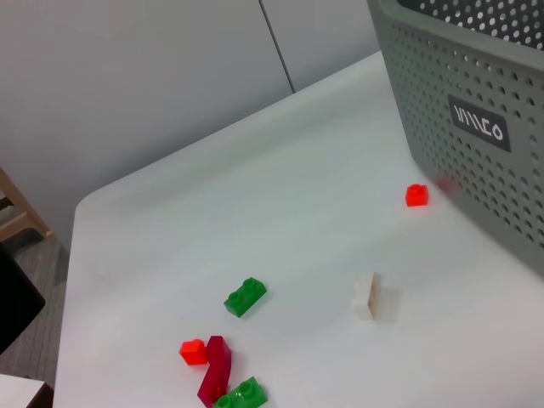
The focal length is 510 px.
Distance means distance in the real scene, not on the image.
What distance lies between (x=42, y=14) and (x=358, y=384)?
523 millimetres

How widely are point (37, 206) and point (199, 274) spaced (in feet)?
1.17

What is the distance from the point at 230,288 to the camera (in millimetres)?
423

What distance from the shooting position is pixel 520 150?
26.4 centimetres

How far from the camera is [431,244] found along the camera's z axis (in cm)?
37.7

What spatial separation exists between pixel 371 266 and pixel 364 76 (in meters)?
0.34

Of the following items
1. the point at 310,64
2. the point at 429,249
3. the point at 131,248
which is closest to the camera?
the point at 429,249

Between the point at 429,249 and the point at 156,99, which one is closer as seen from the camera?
the point at 429,249

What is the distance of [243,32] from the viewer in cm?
64.9

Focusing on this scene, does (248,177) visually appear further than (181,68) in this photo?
No

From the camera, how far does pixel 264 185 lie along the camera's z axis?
53.0 cm

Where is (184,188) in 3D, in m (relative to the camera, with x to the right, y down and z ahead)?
(-0.107, -0.021, 0.592)

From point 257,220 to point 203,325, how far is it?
12.1 centimetres

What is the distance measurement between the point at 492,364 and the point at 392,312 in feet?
0.23

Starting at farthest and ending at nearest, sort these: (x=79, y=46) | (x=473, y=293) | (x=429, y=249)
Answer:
(x=79, y=46) > (x=429, y=249) > (x=473, y=293)

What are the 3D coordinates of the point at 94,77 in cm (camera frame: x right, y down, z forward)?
(-22.1, -15.6, 63.0)

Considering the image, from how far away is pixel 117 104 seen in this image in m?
0.65

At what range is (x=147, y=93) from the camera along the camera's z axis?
656 mm

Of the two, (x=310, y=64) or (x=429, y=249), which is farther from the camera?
(x=310, y=64)

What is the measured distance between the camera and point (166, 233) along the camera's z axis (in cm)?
52.9

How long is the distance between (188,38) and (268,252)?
0.33 meters

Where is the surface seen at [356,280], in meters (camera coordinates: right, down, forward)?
(0.058, 0.054, 0.377)

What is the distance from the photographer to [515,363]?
11.16 inches
